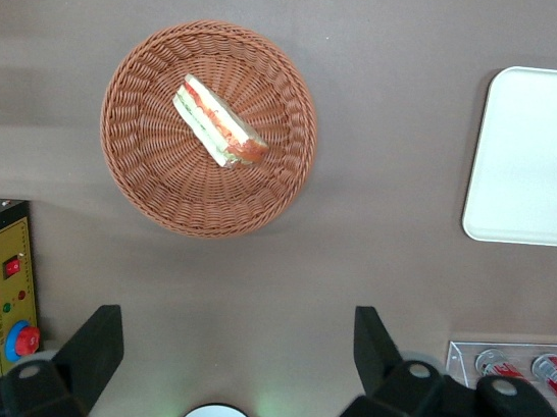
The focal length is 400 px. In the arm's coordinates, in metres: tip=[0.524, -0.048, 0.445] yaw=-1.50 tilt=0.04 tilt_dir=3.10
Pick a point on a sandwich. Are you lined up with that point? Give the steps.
Sandwich: at (219, 121)
Spot straight below the gripper: (262, 161)
Error right in the picture ≈ -0.049 m
Error up in the picture ≈ 0.064 m
Picture right, in the arm's axes = (cos(yaw), sin(yaw)) = (cos(-1.50), sin(-1.50)) = (0.071, -0.997)
Picture up, in the arm's axes = (-sin(yaw), cos(yaw)) = (0.997, 0.071)
Move = error right · picture right + error up · picture up = -0.049 · (0.071, -0.997) + 0.064 · (0.997, 0.071) = (0.060, 0.053) m
New position = tip + move = (0.524, -0.048) + (0.060, 0.053) = (0.584, 0.005) m
Length of the move = √(0.060² + 0.053²) = 0.080 m
Lined up (within 0.02 m)? 0.080 ≥ 0.02, so no
